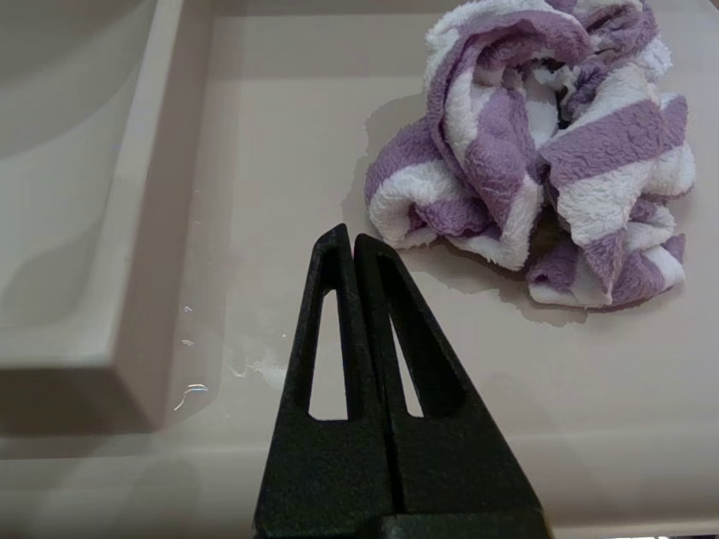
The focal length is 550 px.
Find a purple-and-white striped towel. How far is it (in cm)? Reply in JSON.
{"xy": [535, 150], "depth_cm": 24.2}
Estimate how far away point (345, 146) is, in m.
0.311
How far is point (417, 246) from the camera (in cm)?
26.8
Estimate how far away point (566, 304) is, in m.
0.244
